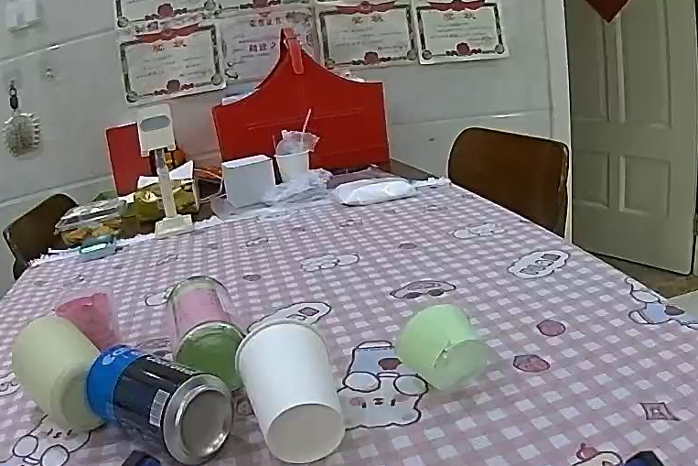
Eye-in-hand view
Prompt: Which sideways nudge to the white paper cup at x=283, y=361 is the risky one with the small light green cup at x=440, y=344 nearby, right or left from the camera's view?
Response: Right.

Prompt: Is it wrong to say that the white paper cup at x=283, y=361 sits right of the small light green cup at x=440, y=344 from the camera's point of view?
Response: Yes.

